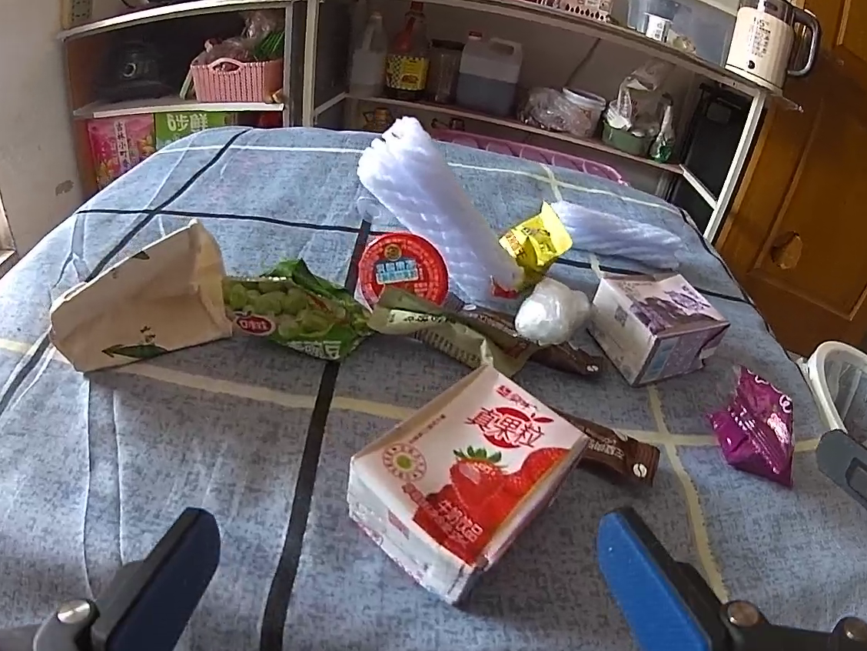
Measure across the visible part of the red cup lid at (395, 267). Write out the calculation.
True size ≈ 4.5 cm
Edge pixels: (357, 267), (446, 267)
Size in the image = 446 − 357 = 89 px
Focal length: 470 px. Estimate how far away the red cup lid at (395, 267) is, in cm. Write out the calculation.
Depth = focal length × true size ÷ size in the image = 470 × 4.5 ÷ 89 = 23.8 cm
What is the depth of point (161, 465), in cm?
16.7
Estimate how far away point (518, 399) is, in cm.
16.9
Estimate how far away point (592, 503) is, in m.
0.177
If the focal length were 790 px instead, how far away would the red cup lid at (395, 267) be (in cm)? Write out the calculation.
Depth = focal length × true size ÷ size in the image = 790 × 4.5 ÷ 89 = 39.9 cm
